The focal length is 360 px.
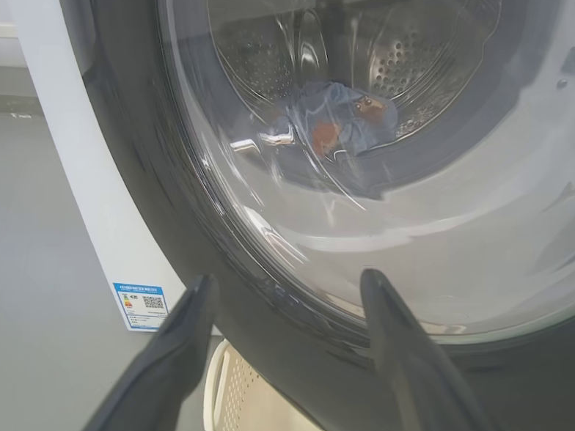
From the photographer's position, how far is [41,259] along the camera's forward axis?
0.63 metres

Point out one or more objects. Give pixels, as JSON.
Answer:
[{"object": "drum", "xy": [410, 64]}]

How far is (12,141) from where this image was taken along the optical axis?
2.964ft

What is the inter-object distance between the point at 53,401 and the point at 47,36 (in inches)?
16.71

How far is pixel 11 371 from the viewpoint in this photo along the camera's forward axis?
47.3 cm

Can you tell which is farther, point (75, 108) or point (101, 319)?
point (101, 319)

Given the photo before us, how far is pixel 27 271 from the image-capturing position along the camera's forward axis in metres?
0.61

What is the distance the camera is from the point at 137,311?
49.6 cm

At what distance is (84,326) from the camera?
21.11 inches

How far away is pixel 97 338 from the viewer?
523mm

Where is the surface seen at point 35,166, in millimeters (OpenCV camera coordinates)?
(-576, -113, 830)

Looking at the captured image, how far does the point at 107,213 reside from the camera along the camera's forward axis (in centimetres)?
38.7

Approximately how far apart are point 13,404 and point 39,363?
5.6 centimetres

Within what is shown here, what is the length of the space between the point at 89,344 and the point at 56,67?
15.31 inches

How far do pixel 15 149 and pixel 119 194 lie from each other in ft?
2.34

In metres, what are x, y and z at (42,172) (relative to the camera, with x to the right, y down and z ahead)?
(-0.549, -0.096, 0.816)
